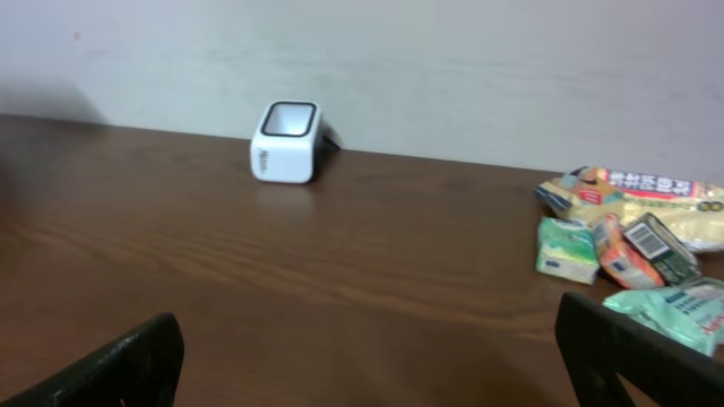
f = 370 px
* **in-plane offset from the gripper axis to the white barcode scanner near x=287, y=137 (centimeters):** left 10.0, down 5.7
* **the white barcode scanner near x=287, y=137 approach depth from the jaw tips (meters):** 0.422
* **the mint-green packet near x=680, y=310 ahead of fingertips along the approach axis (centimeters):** 15.5
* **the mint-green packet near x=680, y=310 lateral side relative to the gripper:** right
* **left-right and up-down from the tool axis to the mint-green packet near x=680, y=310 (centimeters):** right 25.2, down 12.6
